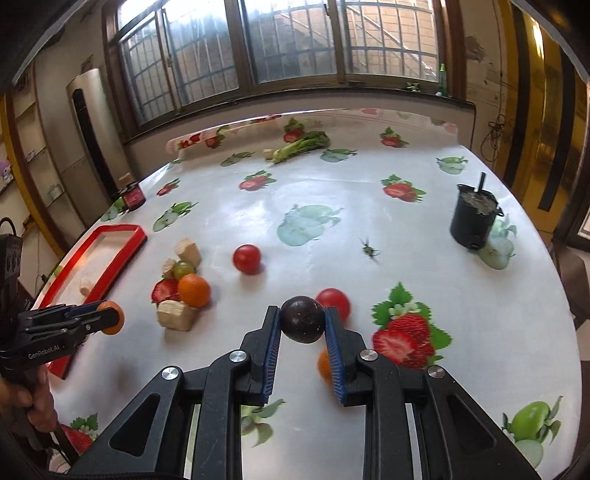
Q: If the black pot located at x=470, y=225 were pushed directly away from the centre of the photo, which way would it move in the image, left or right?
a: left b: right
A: b
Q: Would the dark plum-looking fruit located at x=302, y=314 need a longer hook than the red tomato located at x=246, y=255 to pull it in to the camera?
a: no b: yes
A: a
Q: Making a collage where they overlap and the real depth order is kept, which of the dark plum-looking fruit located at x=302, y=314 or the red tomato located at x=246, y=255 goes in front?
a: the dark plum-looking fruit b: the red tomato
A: a
